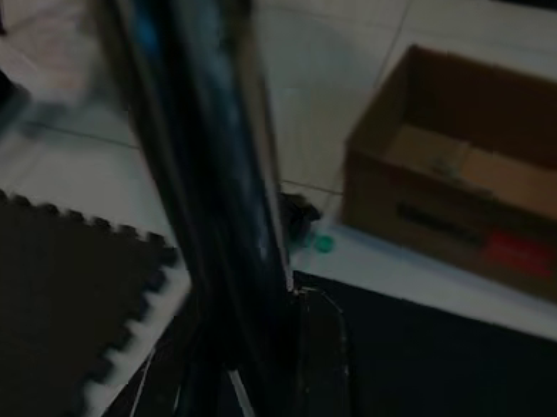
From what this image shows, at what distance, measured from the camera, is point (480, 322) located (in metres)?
0.762

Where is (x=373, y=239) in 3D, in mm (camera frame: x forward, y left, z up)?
(865, -147, -49)

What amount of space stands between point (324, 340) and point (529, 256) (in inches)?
29.00

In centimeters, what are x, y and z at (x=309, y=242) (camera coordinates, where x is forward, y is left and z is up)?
(86.8, -4.9, -5.3)

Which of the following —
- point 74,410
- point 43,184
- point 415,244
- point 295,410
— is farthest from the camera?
point 43,184

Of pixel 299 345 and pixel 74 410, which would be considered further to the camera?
pixel 74 410

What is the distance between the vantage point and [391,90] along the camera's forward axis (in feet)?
2.907

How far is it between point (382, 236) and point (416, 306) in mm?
124

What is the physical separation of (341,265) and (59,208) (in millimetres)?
464

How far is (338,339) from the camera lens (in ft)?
0.249

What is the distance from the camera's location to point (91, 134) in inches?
41.88

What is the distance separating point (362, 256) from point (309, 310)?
30.62 inches

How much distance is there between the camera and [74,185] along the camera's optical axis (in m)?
0.977

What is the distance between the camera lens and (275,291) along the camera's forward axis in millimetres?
81

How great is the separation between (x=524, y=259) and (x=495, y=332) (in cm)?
10.6

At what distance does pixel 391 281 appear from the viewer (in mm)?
816

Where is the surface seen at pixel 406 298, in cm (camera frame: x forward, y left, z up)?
(79.6, -18.2, -12.8)

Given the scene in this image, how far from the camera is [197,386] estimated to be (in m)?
0.076

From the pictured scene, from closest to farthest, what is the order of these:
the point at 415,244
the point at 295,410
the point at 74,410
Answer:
the point at 295,410 < the point at 74,410 < the point at 415,244

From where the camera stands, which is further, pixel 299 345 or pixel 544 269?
pixel 544 269

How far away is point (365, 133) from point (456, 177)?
0.198 metres

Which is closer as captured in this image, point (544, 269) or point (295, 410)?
point (295, 410)

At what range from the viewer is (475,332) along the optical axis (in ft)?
2.471
